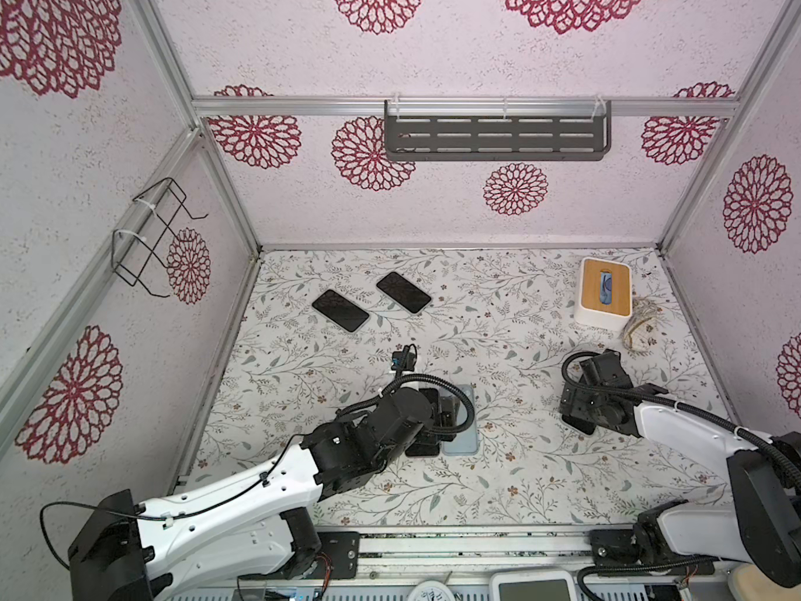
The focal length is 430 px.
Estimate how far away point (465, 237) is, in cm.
126.5
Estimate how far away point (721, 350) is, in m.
1.067
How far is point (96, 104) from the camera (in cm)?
70.1
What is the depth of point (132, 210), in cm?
77.9
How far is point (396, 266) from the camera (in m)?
1.187
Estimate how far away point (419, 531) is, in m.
0.789
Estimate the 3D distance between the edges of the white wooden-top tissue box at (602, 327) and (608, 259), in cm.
19.2
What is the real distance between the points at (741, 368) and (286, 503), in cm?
99.1
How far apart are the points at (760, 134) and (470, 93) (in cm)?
62.1
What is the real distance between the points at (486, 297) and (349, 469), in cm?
66.4
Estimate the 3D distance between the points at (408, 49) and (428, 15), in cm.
7.5
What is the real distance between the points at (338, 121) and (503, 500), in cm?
87.1
